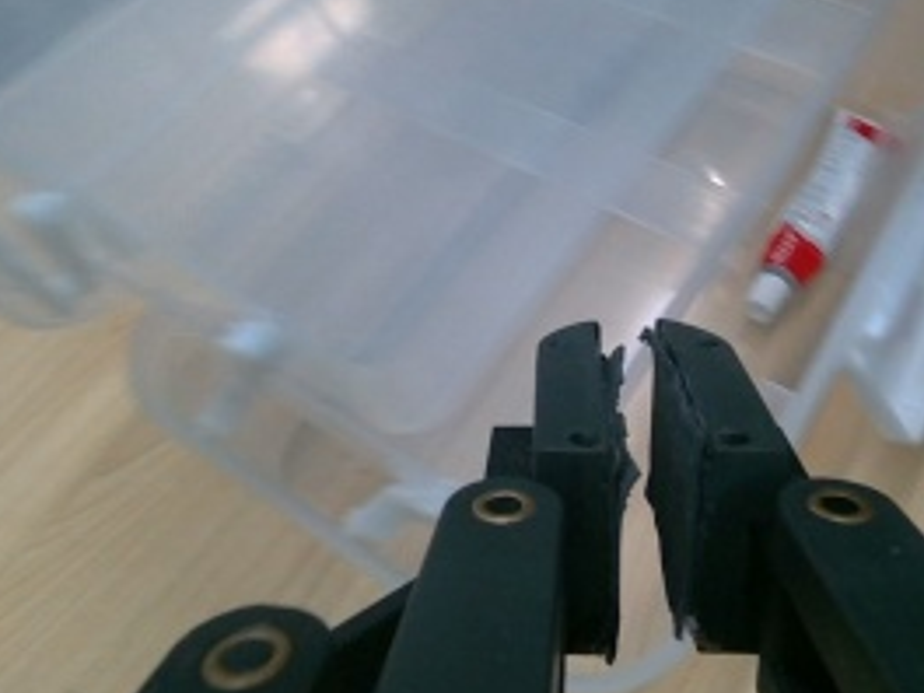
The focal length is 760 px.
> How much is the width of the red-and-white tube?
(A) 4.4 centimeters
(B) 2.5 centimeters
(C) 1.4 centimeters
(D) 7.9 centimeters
(B) 2.5 centimeters
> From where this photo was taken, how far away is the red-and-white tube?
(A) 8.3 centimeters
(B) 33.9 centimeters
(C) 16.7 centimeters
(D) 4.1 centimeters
(B) 33.9 centimeters
